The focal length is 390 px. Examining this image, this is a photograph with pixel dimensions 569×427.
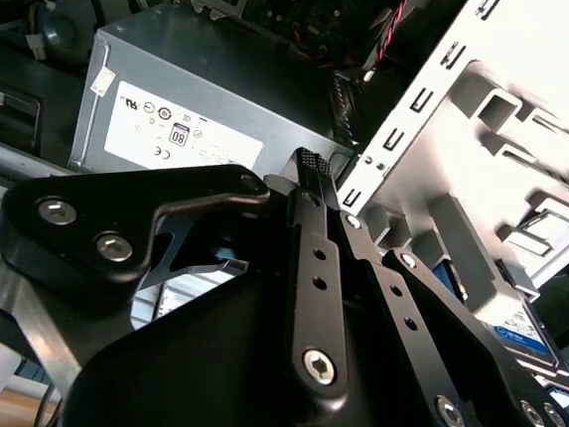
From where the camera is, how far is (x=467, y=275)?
1.055ft

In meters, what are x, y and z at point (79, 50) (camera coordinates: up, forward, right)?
(0.139, 0.326, -0.174)

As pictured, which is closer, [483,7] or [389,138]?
[483,7]

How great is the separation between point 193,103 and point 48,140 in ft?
0.37

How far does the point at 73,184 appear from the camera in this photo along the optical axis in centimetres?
8.2

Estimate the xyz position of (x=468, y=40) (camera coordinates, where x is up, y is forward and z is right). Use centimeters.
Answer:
(7.2, 16.0, 7.6)

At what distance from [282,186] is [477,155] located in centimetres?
30.2

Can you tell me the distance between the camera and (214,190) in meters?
0.10

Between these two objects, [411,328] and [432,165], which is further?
[432,165]

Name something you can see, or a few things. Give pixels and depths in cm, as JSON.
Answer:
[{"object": "disk", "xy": [521, 331], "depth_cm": 35.8}, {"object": "grey holder", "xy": [485, 115], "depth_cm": 33.4}]

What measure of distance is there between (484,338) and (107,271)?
86 millimetres

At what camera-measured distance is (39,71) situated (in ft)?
1.01

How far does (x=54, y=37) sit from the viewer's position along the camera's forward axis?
0.32 m

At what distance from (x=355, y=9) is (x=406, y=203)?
0.20 m

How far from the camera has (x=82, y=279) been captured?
0.07 metres

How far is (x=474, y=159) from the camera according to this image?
1.230 ft

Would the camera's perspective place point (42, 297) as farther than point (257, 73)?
No

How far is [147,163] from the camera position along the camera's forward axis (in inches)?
8.55
